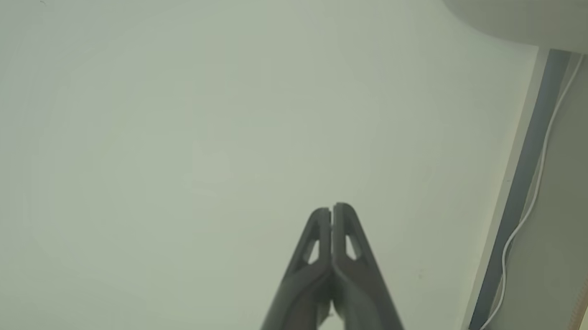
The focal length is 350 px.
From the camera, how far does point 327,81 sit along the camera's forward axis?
0.654 metres

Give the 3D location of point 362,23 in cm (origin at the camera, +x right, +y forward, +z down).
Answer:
(11.9, 61.4, -24.7)

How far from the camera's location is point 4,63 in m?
0.622

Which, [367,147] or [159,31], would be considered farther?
[367,147]

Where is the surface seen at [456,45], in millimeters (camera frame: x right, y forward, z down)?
(301, 632, -223)

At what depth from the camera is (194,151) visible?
698 millimetres

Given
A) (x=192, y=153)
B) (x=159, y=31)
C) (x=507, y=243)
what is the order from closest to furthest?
(x=159, y=31)
(x=192, y=153)
(x=507, y=243)

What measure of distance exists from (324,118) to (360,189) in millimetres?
178

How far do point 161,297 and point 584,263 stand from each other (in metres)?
0.899

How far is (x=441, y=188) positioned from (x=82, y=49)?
0.729 meters

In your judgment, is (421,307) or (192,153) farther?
(421,307)

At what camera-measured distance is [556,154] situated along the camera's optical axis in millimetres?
668

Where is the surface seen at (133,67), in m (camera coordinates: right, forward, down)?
(-0.271, 0.632, -0.165)

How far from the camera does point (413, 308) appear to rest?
2.962ft

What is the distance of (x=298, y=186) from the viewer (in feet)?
2.425

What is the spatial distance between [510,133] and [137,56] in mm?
734

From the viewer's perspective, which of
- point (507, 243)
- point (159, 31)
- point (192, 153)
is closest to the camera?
point (159, 31)

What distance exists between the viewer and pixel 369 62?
64.1cm

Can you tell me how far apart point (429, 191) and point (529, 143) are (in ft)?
0.768

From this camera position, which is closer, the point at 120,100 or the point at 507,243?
the point at 120,100

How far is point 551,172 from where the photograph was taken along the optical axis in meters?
0.684

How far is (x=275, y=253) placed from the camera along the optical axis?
80.6 cm

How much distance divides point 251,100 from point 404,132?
30.7 cm
